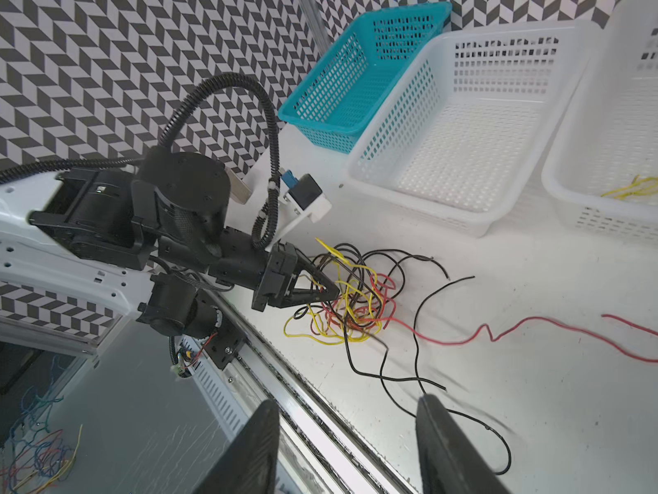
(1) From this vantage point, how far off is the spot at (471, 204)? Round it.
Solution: about 45 centimeters
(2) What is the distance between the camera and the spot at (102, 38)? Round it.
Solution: about 55 centimeters
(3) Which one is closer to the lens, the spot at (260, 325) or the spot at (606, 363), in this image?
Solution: the spot at (606, 363)
